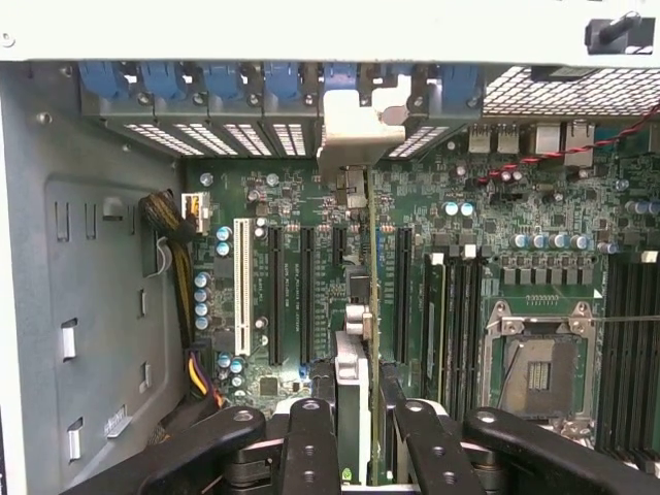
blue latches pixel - <232, 80>
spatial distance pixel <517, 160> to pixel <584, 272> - 0.086 m.
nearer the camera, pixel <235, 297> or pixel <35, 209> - Pixel <35, 209>.
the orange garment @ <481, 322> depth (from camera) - Not in the image.
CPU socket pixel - <541, 371>
